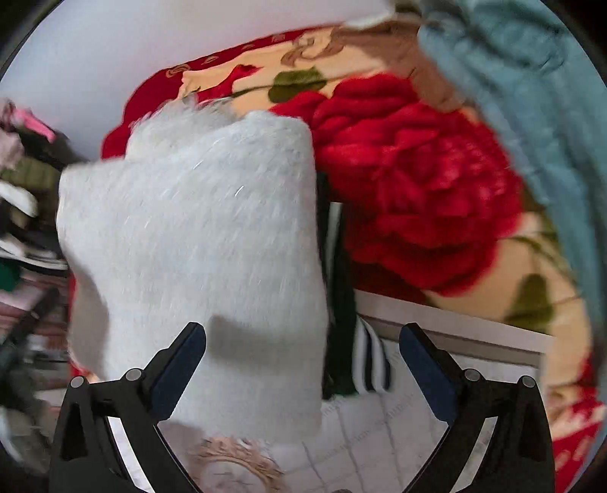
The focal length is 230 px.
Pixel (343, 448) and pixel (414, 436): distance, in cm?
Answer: Approximately 11.7 centimeters.
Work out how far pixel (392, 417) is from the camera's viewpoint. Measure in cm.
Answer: Approximately 27.4 centimeters.
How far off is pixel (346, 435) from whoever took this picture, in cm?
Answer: Approximately 28.5 centimeters.
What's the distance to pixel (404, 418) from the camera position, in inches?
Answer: Approximately 10.6 inches.
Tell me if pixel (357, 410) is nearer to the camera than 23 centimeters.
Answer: No.
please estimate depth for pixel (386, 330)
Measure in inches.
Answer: Approximately 12.2 inches.
